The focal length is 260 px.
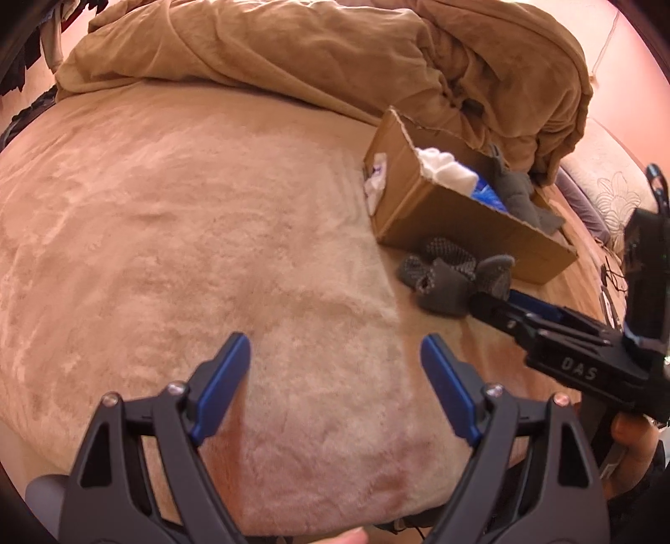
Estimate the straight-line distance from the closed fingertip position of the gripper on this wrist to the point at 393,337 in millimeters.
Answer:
41

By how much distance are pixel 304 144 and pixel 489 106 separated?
35.3 centimetres

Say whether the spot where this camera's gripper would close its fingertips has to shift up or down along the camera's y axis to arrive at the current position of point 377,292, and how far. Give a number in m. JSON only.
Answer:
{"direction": "up", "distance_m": 0.021}

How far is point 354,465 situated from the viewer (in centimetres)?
10.7

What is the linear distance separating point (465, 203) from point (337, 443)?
6.19 inches

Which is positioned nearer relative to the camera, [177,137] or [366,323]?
[366,323]

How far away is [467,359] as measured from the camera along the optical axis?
0.519ft

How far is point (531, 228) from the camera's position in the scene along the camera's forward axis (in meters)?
0.157

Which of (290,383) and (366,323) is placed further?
(366,323)

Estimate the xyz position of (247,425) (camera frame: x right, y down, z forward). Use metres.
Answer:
(-0.041, 0.073, 0.101)

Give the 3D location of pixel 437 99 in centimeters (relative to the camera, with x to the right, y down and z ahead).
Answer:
(17.1, -28.1, 32.8)

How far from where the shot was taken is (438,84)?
1.007 ft

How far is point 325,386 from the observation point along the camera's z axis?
123mm

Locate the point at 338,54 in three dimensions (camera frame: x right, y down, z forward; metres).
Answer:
(0.007, -0.295, 0.259)

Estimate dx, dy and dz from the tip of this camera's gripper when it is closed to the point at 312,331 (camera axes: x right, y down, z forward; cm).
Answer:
(-1.1, -0.2, 0.5)

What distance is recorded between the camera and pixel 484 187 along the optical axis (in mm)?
197

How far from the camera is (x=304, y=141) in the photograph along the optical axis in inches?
9.58

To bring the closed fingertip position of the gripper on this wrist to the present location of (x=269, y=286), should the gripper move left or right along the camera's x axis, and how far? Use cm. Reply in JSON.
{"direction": "left", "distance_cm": 3.5}

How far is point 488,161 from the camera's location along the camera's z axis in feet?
0.790

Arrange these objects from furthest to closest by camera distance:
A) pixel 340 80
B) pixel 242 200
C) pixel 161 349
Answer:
pixel 340 80 > pixel 242 200 > pixel 161 349

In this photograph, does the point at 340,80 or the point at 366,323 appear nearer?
the point at 366,323

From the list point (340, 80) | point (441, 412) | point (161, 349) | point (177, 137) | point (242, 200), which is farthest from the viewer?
point (340, 80)

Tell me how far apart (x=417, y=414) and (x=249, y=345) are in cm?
10.4

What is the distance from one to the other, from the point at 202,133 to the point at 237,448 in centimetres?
26.6

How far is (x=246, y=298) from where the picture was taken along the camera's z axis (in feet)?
0.432

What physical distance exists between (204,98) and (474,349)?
42.1cm

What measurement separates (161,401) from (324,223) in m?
0.147
